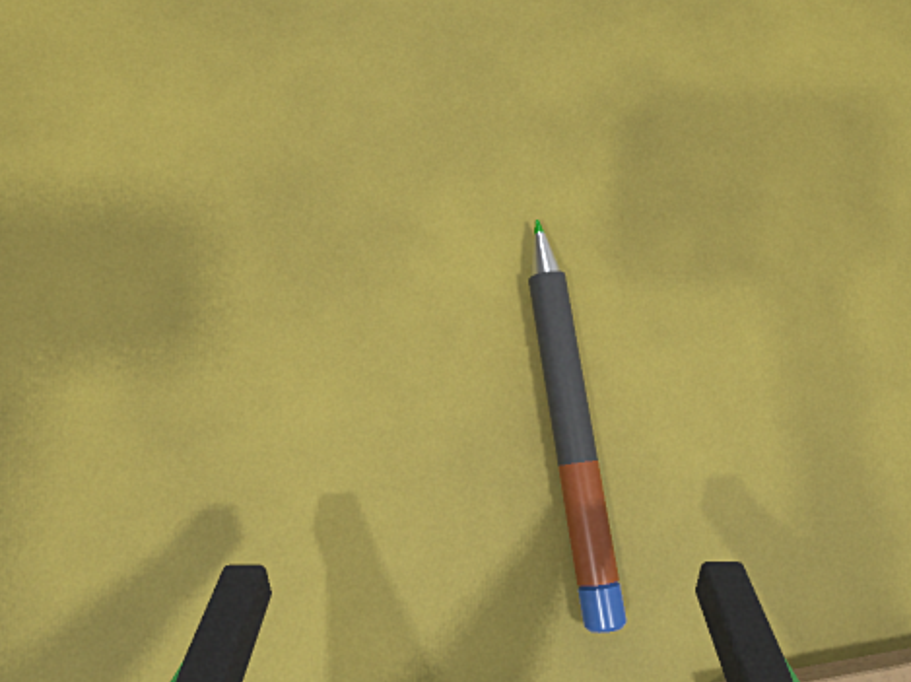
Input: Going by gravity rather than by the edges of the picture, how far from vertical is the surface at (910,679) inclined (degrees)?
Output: 90
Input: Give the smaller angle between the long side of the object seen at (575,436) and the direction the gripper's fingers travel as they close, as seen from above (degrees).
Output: 82
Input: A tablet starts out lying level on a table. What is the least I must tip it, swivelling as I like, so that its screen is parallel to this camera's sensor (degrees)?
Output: 14
